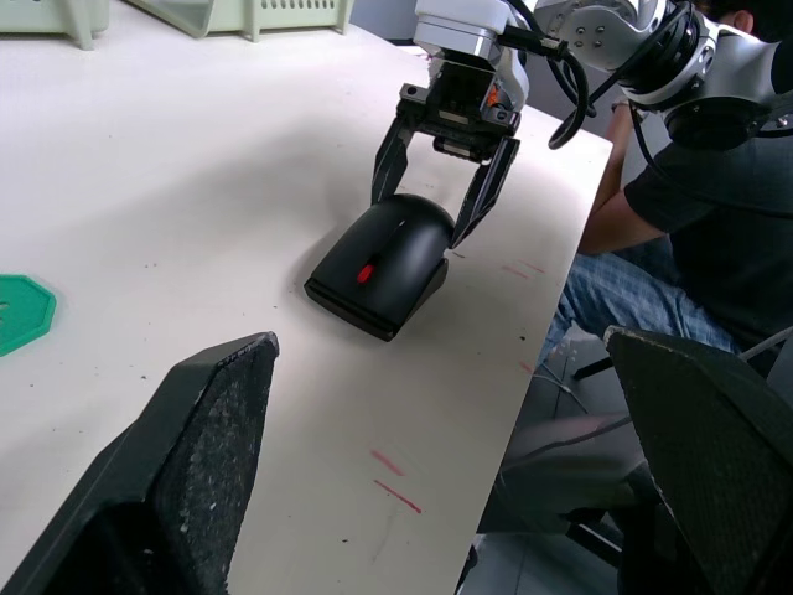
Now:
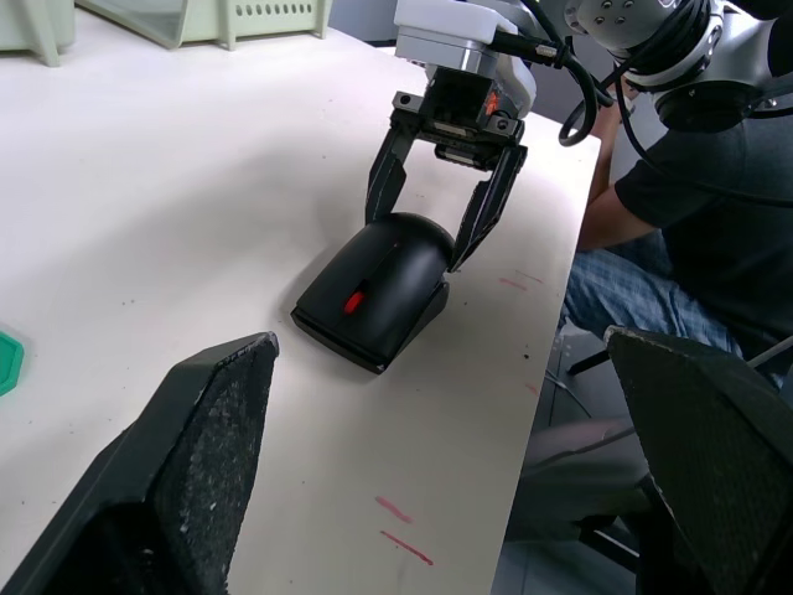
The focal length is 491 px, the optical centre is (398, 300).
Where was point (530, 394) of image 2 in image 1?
[524, 372]
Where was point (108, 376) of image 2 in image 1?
[132, 328]
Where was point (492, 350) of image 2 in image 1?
[490, 330]
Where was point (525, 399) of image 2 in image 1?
[519, 376]
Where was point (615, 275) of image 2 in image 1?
[622, 280]
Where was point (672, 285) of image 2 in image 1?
[678, 292]
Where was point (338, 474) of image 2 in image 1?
[338, 427]
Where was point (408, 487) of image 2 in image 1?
[402, 444]
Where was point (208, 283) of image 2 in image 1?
[226, 253]
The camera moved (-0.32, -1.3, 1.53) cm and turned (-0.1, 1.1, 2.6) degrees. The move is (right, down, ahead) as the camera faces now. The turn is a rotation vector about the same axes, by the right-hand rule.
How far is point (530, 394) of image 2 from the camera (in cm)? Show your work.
In image 1: (524, 372)
Lens distortion: small
With the camera's turn undone = (524, 372) rotated by (0.1, -1.1, -2.6) degrees = (517, 365)
Shift in y = 365 − 394 = -29 px
Pixels from centre = 365 − 300 = 65 px
Depth = (focal length × move down − pixels from centre × move ahead) / shift = (491 × (-1.3) − 65 × 1.53) / (-29) = (-638.3 − 99.45) / (-29) = -737.75 / (-29) = 25.4 cm
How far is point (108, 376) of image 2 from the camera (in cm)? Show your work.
In image 1: (132, 328)
Lens distortion: small
With the camera's turn undone = (132, 328) rotated by (0.1, -1.1, -2.6) degrees = (121, 340)
Shift in y = 340 − 376 = -36 px
Pixels from centre = 340 − 300 = 40 px
Depth = (focal length × move down − pixels from centre × move ahead) / shift = (491 × (-1.3) − 40 × 1.53) / (-36) = (-638.3 − 61.2) / (-36) = -699.5 / (-36) = 19.4 cm
